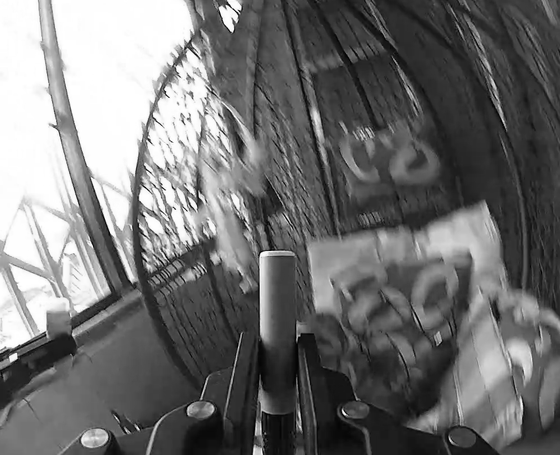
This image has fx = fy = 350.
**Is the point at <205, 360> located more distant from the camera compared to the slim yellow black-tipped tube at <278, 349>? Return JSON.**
{"estimate": true}

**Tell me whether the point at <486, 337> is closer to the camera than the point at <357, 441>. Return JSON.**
{"estimate": false}

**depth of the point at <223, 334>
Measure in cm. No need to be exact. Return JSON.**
{"estimate_cm": 84}

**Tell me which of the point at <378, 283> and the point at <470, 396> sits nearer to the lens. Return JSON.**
{"estimate": "point at <470, 396>"}

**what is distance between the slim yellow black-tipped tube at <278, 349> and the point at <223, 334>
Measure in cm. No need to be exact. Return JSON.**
{"estimate_cm": 77}

